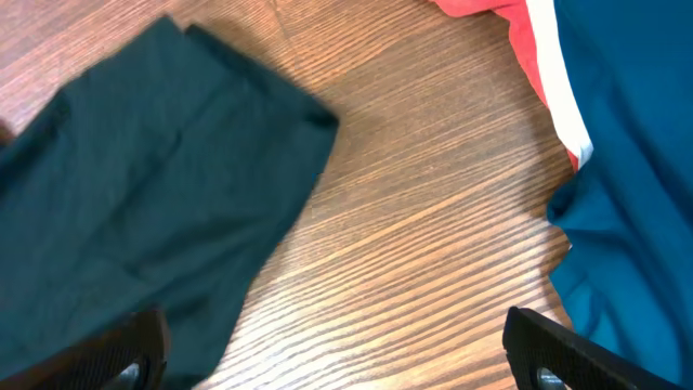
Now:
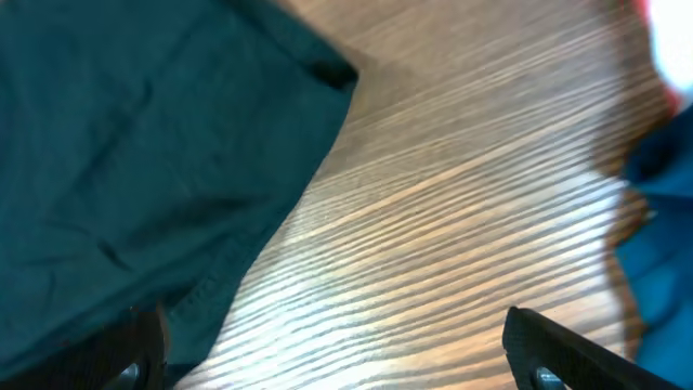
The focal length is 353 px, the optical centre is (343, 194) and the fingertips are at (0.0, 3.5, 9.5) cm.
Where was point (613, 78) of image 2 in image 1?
[529, 145]
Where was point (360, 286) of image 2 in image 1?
[346, 313]
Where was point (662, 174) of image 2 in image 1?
[568, 214]
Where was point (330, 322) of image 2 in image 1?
[322, 347]
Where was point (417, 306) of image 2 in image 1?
[395, 329]
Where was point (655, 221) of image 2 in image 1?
[572, 251]
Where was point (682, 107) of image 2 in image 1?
[581, 163]
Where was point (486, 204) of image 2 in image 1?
[446, 241]
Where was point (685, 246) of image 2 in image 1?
[593, 269]
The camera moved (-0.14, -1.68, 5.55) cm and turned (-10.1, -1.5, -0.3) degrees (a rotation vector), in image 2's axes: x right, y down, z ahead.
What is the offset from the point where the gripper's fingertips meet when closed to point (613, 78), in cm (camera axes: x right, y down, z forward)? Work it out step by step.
Match in image 1: (529, 145)
Lens distortion: small
Without the rotation = (529, 145) rotated by (10.1, 1.5, 0.3) degrees = (550, 79)
Parallax in x = 550 - 613 = -63 px
Pixels from centre = 550 - 343 = 207 px
Depth = (focal length * move right - pixels from centre * move ahead) / parallax = (353 * (-0.14) - 207 * 5.55) / (-63) = (-49.42 - 1148.85) / (-63) = -1198.27 / (-63) = 19.0 cm
Right of the camera ~ 14.8 cm
Down from the camera ~ -6.3 cm
Offset = (right, down, depth) - fingertips = (14.8, -6.3, 19.0) - (0.0, 3.5, 9.5) = (14.8, -9.8, 9.5) cm
Between the fingers? no
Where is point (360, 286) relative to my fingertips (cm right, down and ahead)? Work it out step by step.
Match in image 1: (346, 313)
Lens distortion: small
Without the rotation = (346, 313) rotated by (10.1, 1.5, 0.3) degrees = (355, 247)
Parallax in y = 247 - 286 = -39 px
Pixels from centre = 247 - 194 = 53 px
Depth = (focal length * move down - pixels from centre * move ahead) / parallax = (353 * (-1.68) - 53 * 5.55) / (-39) = (-593.04 - 294.15) / (-39) = -887.19 / (-39) = 22.7 cm
Right of the camera = (x - centre x) * depth / focal length = (360 - 343) * 22.7 / 353 = 1.1 cm
Down from the camera = (y - centre y) * depth / focal length = (286 - 194) * 22.7 / 353 = 5.9 cm
Offset = (right, down, depth) - fingertips = (1.1, 5.9, 22.7) - (0.0, 3.5, 9.5) = (1.1, 2.4, 13.2) cm
Between the fingers? no
